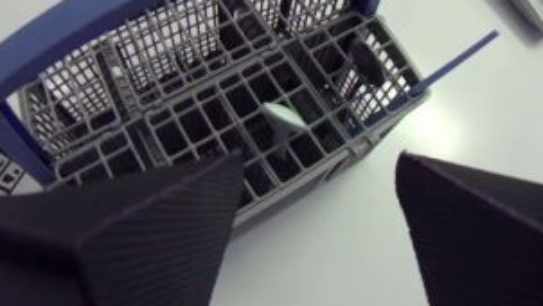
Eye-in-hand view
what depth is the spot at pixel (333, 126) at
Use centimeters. 22.1 centimeters
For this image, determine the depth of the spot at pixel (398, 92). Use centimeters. 23.4 centimeters
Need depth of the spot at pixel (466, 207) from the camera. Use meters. 0.067 meters
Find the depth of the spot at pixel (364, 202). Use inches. 13.0 inches
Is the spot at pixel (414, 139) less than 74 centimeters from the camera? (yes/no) Yes
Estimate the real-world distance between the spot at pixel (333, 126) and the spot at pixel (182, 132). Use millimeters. 81 millimeters
